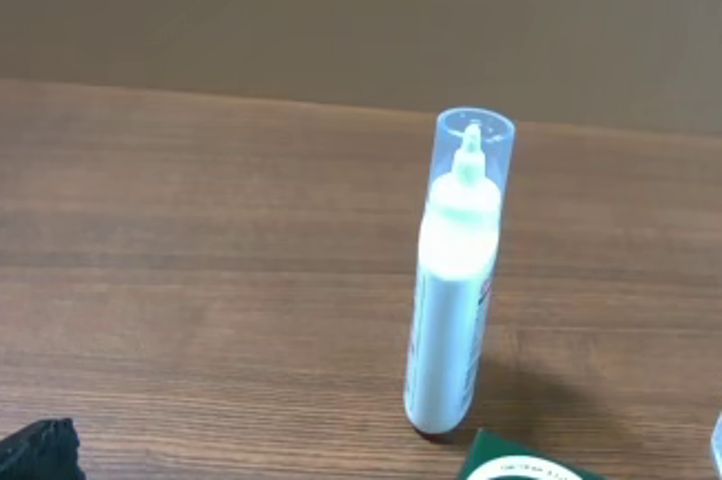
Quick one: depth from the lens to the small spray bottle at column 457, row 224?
10.7 in
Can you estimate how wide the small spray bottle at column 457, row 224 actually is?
1.1 in
